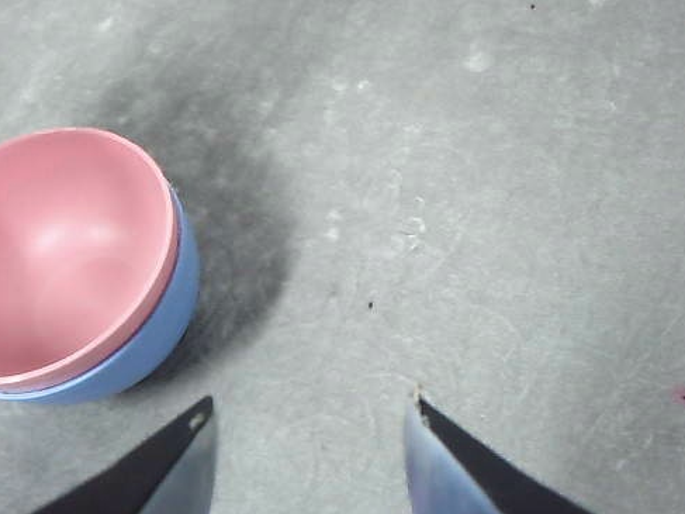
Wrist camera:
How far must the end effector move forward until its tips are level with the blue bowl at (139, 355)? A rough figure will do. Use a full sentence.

Along the tool axis, the blue bowl at (139, 355) sits beyond the tool tip by 16 cm.

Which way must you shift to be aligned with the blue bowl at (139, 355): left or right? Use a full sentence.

Measured against the claw, the blue bowl at (139, 355) lies left.

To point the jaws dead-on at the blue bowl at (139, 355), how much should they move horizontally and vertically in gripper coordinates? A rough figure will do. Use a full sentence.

To line the gripper up with the blue bowl at (139, 355) in its own frame, it should move 8 cm left and 7 cm down.

